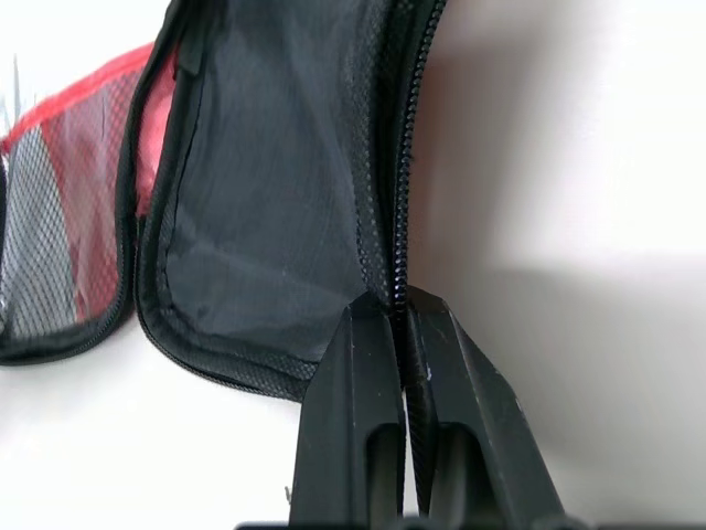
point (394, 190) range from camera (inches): 3.2
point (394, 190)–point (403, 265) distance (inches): 0.6
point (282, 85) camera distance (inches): 5.7
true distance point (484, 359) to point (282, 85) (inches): 4.6
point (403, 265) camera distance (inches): 3.2
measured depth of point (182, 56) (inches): 6.8
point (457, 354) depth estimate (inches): 2.8
